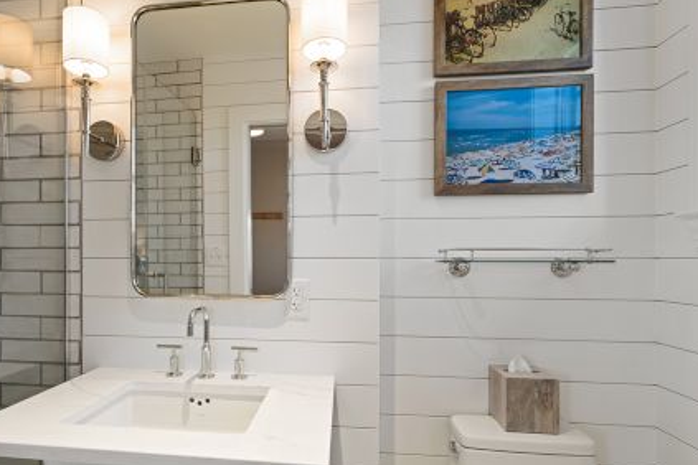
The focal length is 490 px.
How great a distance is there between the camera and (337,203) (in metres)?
1.65

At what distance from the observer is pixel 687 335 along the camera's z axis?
1580 millimetres

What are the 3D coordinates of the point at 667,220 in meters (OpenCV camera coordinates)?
(0.99, -0.03, 1.68)

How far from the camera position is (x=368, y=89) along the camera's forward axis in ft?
5.46

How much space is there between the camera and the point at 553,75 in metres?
1.77

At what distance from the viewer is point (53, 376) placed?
1.62 metres

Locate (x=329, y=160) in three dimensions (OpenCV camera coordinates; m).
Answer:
(-0.07, -0.24, 1.66)

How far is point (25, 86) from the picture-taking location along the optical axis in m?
1.56

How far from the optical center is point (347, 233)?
5.38 feet

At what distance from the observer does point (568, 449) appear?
1.51 metres

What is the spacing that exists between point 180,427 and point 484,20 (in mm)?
1694

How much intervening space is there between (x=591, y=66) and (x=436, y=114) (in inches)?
20.4

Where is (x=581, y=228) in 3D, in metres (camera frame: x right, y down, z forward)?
(0.76, -0.01, 1.74)

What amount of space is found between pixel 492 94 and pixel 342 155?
0.56 meters

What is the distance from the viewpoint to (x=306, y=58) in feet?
5.50

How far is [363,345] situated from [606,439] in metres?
0.87

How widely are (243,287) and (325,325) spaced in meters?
0.31

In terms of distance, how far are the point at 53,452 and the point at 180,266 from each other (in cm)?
76
